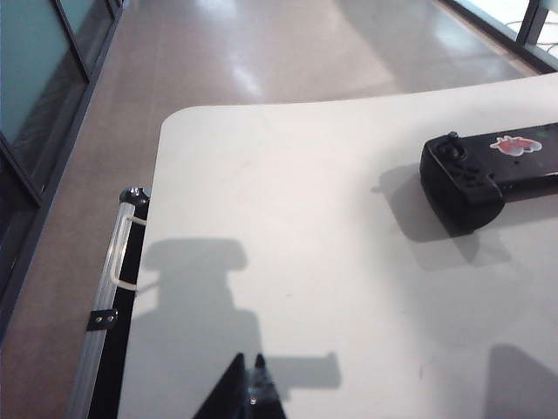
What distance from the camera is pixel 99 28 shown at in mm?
2483

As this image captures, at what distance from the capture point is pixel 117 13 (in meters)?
2.861

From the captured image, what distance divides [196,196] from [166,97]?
1788 mm

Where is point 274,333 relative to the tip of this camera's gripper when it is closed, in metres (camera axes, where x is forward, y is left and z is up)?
(0.214, 0.000, -0.058)

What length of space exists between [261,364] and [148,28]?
9.674ft

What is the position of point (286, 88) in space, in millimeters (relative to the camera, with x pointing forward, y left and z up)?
(2037, 1, 627)

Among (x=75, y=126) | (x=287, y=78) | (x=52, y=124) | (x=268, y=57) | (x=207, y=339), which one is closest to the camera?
(x=207, y=339)

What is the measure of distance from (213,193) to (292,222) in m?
0.097

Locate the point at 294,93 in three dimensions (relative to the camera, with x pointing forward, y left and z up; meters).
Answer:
(1.995, -0.038, 0.588)

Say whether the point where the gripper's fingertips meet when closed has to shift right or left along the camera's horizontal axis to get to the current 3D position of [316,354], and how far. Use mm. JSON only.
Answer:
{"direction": "right", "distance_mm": 32}

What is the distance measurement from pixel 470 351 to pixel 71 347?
1101mm

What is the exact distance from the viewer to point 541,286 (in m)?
0.330

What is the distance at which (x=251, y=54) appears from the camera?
2.352 m

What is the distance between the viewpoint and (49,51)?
1.714 meters

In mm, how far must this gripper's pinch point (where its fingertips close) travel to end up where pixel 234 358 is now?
216

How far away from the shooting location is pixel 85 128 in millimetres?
1864

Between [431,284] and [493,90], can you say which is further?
[493,90]

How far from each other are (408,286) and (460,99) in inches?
12.82

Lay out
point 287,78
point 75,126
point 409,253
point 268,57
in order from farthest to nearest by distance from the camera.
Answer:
point 268,57
point 287,78
point 75,126
point 409,253

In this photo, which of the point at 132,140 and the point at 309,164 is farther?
the point at 132,140

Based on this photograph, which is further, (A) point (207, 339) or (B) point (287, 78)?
(B) point (287, 78)

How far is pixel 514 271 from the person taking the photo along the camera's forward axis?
342mm

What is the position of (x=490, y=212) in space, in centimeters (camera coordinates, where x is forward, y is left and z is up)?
(35.5, -18.2, -0.2)

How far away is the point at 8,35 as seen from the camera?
54.87 inches

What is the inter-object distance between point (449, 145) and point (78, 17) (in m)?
2.351

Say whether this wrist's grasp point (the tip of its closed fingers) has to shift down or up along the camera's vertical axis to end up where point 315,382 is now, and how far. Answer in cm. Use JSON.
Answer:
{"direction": "down", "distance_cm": 8.4}

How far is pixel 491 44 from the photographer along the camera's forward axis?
2.266m
